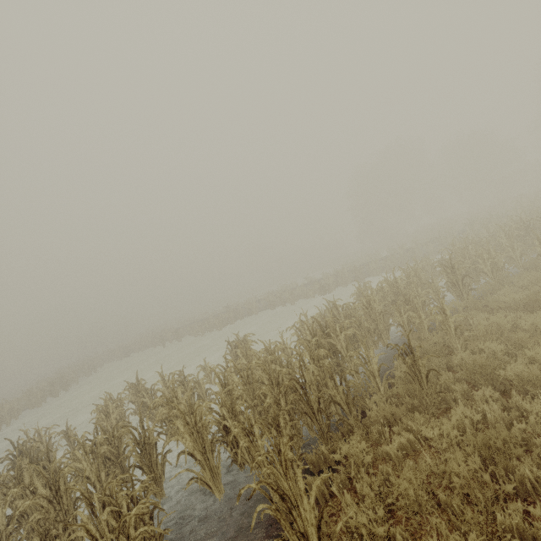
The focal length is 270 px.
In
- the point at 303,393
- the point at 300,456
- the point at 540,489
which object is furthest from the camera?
the point at 303,393

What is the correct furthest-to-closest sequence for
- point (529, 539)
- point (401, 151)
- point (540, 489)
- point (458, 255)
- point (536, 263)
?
point (401, 151) → point (458, 255) → point (536, 263) → point (540, 489) → point (529, 539)

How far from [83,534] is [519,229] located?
1661 cm

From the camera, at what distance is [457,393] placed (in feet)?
16.5

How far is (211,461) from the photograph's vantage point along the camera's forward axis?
5.27m

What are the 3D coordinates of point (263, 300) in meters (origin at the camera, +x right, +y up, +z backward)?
(-0.77, -3.21, -28.97)

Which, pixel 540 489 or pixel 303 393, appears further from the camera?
pixel 303 393

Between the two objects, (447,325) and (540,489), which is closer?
(540,489)

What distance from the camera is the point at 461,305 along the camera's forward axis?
28.2 ft

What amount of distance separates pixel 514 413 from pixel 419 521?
2132 millimetres

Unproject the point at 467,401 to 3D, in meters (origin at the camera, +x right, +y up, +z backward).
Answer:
(3.60, -2.39, -4.96)

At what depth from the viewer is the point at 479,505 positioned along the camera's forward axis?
9.96 feet

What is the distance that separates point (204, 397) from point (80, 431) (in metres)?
8.25

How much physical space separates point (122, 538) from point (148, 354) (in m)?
31.1

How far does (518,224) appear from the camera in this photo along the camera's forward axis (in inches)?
475

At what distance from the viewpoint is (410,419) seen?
4840mm

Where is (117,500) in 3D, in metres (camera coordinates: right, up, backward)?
(-2.21, -3.32, -3.90)

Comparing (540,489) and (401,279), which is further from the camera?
(401,279)

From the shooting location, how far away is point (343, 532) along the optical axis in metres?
3.68
